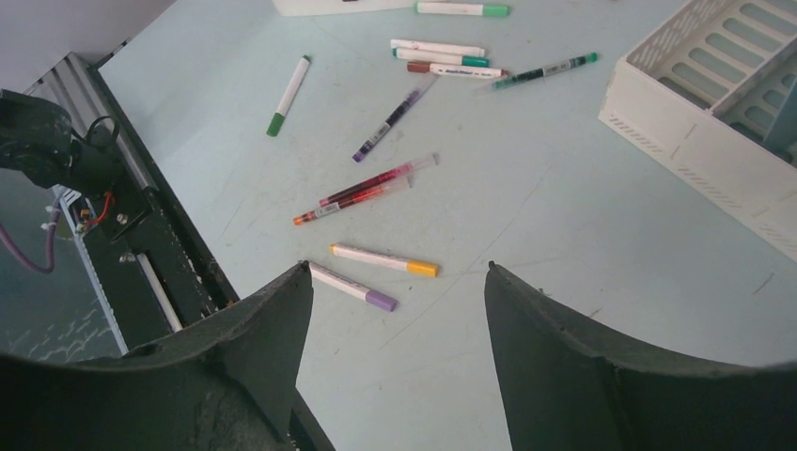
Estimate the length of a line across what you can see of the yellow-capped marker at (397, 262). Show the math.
Real size ~ 12.1 cm
Endpoints: (330, 248), (437, 271)
Apparent size = sqrt((437 - 330)**2 + (271 - 248)**2) = 109 px
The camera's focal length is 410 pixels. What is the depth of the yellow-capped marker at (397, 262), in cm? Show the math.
Depth = focal length * real size / apparent size = 410 * 12.1 / 109 = 45.5 cm
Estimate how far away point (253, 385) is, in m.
0.088
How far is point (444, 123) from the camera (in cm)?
47.1
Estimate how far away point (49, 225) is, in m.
0.575
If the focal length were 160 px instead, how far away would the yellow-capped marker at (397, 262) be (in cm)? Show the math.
Depth = focal length * real size / apparent size = 160 * 12.1 / 109 = 17.8 cm
